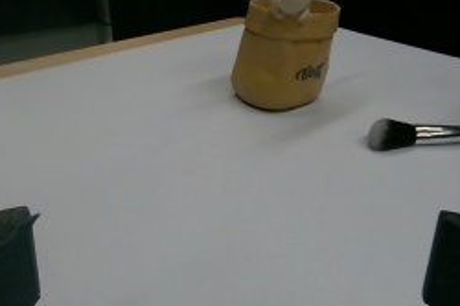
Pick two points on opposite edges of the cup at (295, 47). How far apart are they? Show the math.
Real size ≈ 7.8 cm
Edges: (241, 35), (330, 56)
Size in pixels = √((330 - 241)² + (56 - 35)²) = 91 px
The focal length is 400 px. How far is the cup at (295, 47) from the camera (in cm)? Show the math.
Depth = focal length · real size / size in pixels = 400 · 7.8 / 91 = 34.3 cm
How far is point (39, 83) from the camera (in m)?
0.385
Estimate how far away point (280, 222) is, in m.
0.231
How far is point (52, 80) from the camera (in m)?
0.395
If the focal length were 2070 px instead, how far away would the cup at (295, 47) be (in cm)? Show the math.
Depth = focal length · real size / size in pixels = 2070 · 7.8 / 91 = 177.4 cm
